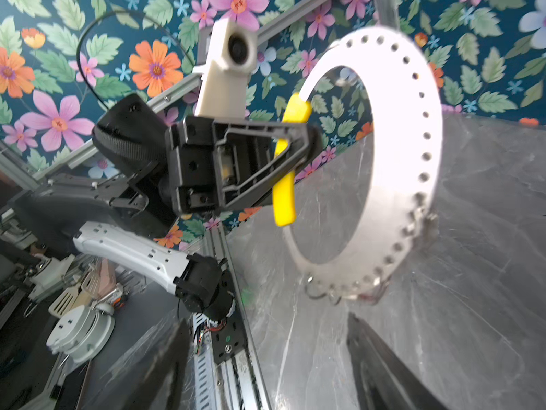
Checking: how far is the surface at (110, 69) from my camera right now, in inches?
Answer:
Roughly 20.6 inches
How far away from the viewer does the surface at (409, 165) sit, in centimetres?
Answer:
Roughly 10.3 centimetres
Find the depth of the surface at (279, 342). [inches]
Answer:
Roughly 16.7 inches
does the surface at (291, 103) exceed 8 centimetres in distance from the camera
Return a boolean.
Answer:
True
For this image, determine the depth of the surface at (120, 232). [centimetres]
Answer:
Roughly 41.4 centimetres
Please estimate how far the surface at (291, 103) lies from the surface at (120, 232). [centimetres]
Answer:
Roughly 40.9 centimetres
